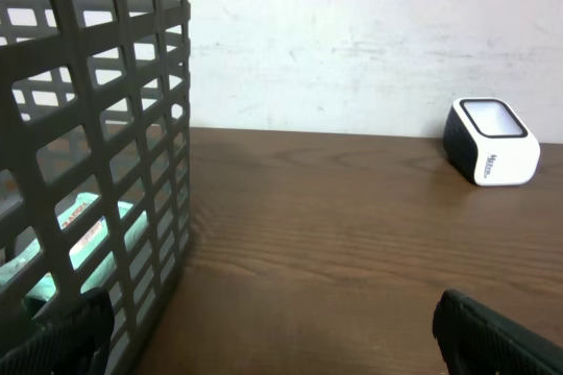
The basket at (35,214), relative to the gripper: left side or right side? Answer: left
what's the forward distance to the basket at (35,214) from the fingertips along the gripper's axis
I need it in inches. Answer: 0.9 in
